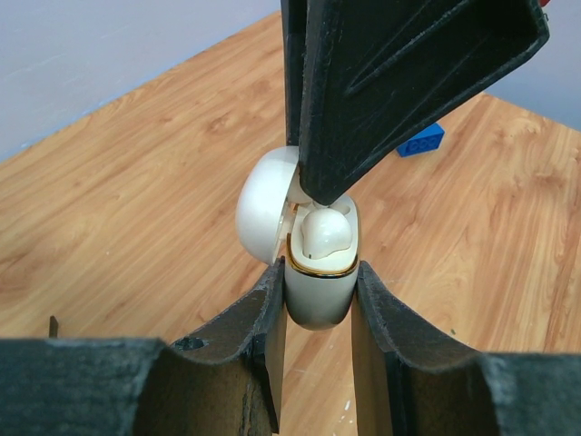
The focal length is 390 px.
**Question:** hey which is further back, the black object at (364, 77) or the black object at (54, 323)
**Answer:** the black object at (54, 323)

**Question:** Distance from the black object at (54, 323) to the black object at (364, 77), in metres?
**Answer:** roughly 0.382 metres

